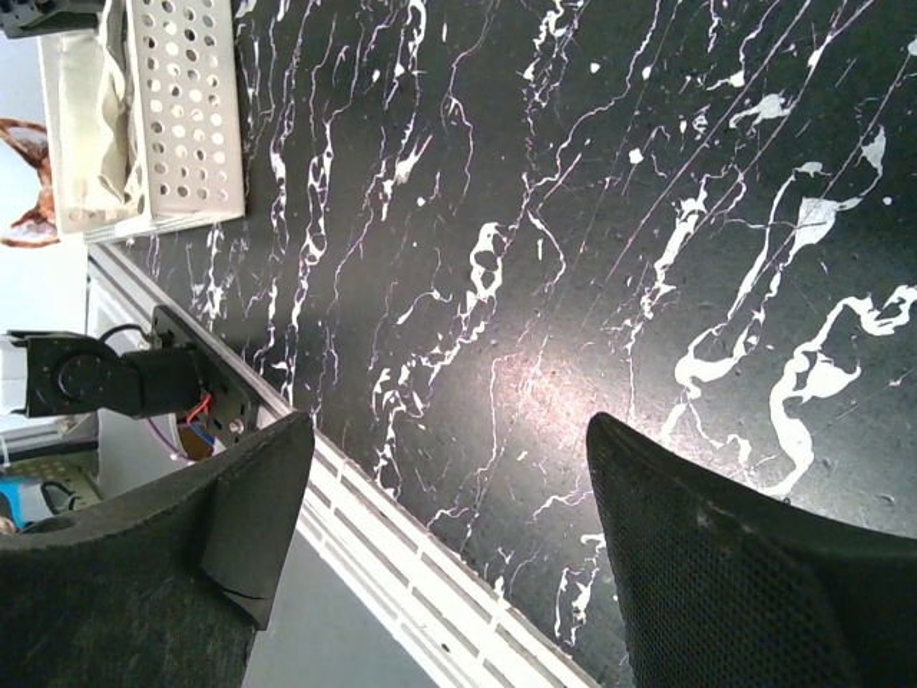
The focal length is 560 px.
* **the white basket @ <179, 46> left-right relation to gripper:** Left.
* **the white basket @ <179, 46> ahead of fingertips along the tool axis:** 364 millimetres.
